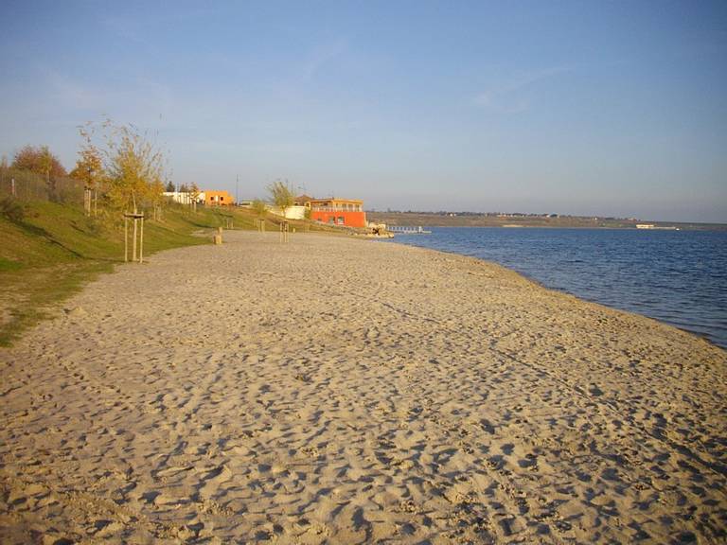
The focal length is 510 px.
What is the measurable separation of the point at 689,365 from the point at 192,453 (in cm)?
901

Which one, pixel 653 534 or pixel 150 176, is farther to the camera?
pixel 150 176

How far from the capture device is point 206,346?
29.0 feet

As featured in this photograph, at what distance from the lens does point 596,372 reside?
8.51 metres

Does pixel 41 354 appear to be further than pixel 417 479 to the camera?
Yes

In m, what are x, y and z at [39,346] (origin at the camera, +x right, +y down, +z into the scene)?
(-5.29, 1.21, 8.39)

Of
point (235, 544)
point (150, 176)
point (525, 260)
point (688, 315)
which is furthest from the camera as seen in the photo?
point (525, 260)

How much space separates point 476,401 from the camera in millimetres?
6723

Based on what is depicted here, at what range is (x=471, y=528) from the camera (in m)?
3.99

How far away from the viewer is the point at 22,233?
69.6ft

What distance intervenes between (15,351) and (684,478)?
9136 millimetres

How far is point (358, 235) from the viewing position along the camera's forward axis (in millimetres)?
76750

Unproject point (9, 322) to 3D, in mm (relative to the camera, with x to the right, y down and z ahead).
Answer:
(-6693, 941, 9734)

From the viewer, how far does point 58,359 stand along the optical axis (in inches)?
307

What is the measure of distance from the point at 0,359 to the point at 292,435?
16.8 ft

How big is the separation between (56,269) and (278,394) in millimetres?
14683

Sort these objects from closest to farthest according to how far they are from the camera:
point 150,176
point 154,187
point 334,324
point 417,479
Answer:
point 417,479 < point 334,324 < point 150,176 < point 154,187

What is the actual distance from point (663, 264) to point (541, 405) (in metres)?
42.4

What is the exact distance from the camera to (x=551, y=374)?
8.18m

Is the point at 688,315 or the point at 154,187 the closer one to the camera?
the point at 688,315

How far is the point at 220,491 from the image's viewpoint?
434 centimetres

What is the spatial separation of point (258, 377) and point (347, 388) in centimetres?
132

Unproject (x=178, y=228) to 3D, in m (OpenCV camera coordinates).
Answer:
(-17.29, -4.11, 48.03)
